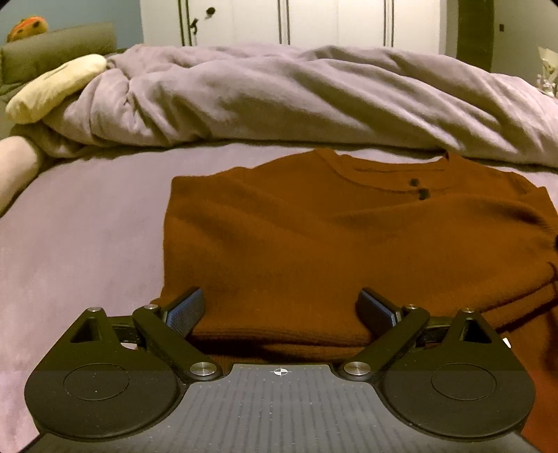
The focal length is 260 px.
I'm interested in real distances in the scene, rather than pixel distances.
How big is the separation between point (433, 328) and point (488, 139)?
0.379 metres

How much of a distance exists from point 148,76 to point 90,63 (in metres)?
0.194

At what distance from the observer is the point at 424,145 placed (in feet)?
1.047

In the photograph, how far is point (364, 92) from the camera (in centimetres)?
31.2

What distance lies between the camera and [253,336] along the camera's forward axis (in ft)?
0.389

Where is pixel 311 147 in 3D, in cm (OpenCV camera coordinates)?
(4.3, -11.6, 34.9)

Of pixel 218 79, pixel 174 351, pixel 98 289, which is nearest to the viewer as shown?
pixel 174 351

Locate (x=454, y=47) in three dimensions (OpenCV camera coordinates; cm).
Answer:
(247.1, -260.5, 236.0)

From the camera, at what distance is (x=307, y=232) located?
0.198m

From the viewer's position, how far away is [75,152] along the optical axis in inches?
16.37

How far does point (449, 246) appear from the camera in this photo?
169mm

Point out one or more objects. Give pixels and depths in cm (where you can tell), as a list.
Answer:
- rust-brown knit sweater (314, 237): 19.3 cm
- lilac bed sheet (80, 244): 21.8 cm
- bunched lilac duvet (314, 101): 32.6 cm
- cream pillow (52, 87)
- grey headboard cushion (59, 48)

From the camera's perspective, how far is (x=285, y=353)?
121 mm

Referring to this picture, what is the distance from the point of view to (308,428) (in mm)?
42

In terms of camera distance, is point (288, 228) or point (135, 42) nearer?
point (288, 228)

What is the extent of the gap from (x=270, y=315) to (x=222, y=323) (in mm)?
25

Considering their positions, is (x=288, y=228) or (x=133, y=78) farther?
(x=133, y=78)

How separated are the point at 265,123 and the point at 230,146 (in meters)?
0.063
